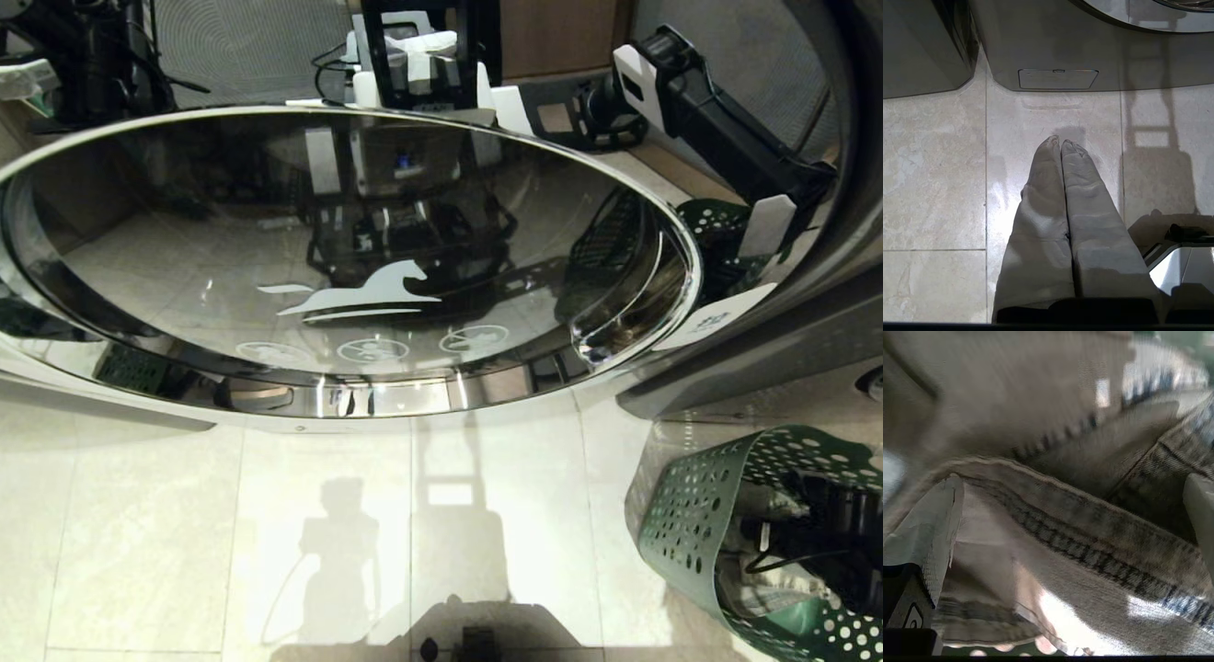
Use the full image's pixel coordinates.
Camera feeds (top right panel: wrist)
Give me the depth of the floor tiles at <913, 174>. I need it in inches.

28.4 in.

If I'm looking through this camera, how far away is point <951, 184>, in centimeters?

72.6 cm.

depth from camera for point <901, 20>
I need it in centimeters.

43.0 cm.

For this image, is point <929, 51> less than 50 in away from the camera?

Yes.

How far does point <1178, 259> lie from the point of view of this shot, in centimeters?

48.0 cm.

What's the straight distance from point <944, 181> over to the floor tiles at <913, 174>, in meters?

0.078 m.

